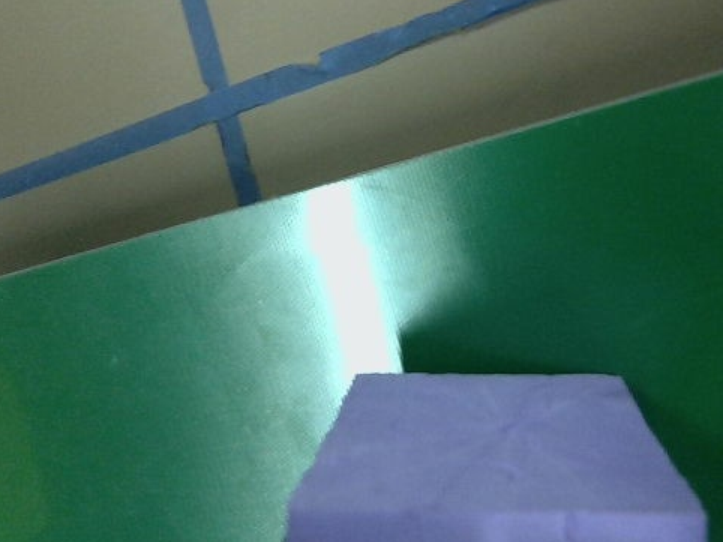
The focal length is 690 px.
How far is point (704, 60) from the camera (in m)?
0.19
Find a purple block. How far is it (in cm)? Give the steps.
Pixel: (491, 502)
Edges: (291, 498), (696, 498)
Size in pixels = 696 - 291 = 405 px
Real size ~ 6.5 cm
Distance = focal length * real size / size in pixels = 690 * 6.5 / 405 = 11.1 cm
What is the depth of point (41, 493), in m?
0.21
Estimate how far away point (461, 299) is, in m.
0.15
